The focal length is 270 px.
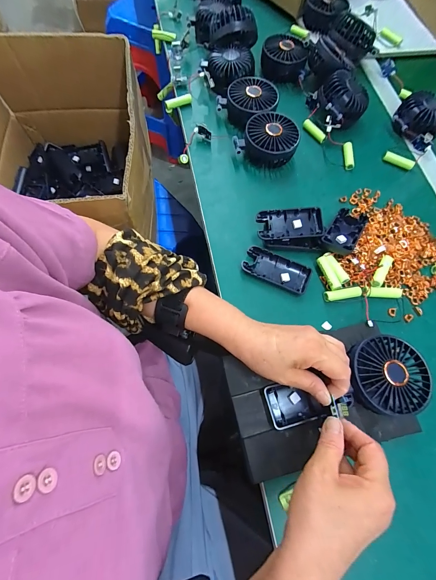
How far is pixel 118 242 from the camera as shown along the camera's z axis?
290 millimetres

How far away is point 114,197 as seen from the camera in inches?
13.15

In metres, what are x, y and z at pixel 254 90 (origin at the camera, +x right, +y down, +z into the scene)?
(0.062, -0.337, 0.457)

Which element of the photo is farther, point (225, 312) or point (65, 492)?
point (225, 312)

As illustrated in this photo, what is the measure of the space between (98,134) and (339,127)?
1.643 ft

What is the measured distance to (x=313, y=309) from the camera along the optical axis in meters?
0.374

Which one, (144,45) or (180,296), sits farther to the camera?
(144,45)

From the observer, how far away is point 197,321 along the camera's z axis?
0.945 feet

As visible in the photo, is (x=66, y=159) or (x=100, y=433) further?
(x=66, y=159)

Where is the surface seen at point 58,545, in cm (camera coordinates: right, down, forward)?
(-9.2, 14.7, 15.5)

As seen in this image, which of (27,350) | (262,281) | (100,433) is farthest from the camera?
(262,281)

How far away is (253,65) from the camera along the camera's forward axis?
48.9cm

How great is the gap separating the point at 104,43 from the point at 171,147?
870mm

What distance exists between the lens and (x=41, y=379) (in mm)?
169

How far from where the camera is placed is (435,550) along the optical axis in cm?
29.4

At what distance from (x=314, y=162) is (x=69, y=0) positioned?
88.87 inches

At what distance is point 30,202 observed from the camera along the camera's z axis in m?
0.229

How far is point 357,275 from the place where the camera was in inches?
15.32

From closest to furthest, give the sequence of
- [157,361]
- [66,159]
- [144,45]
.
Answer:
[157,361] → [66,159] → [144,45]

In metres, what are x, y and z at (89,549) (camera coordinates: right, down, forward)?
(-0.079, 0.160, 0.166)

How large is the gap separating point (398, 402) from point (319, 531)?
160 millimetres

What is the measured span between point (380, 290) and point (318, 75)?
431mm

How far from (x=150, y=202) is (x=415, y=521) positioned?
55.1 cm
